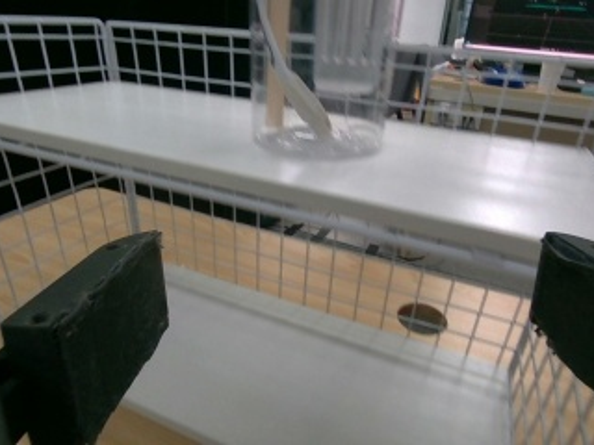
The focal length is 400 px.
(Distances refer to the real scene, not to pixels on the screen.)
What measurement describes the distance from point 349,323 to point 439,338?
0.083 metres

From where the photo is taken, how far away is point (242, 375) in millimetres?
309

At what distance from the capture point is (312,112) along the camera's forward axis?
0.195m

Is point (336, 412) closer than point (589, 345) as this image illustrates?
No

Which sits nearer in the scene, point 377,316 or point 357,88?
point 357,88

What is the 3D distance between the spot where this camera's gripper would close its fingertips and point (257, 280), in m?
0.339

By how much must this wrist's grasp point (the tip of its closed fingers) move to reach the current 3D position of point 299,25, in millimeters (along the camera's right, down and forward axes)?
(-12, -96, 70)

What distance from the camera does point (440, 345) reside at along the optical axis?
0.354 metres

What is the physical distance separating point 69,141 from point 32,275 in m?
0.286

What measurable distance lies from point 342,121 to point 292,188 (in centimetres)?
4.8

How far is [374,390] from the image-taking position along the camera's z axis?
29.8 cm

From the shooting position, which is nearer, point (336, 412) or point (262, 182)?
point (262, 182)

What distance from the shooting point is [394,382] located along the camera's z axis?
0.304m

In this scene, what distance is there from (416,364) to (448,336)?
0.063 m

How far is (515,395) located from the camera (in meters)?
0.295

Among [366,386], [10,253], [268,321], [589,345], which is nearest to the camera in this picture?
[589,345]

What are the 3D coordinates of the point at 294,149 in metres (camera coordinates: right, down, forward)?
(-0.001, -0.036, 0.201)

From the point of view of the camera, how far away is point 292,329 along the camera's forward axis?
35.5 cm

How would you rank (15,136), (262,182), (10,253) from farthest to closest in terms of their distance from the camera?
(10,253) > (15,136) > (262,182)

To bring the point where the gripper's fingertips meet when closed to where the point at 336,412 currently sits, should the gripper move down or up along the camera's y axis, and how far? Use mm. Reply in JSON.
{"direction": "down", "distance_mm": 127}

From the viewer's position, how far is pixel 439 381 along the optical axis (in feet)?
1.002

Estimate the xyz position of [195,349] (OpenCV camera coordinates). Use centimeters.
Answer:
(-8.2, 10.4, 33.3)

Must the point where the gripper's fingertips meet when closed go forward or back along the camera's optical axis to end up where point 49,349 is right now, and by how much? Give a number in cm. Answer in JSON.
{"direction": "back", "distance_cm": 5.3}

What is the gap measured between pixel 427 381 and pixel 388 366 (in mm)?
31

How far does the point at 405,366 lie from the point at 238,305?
160 mm

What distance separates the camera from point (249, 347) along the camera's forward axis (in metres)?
0.334

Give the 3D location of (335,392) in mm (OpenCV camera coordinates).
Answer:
(29, 126, 297)
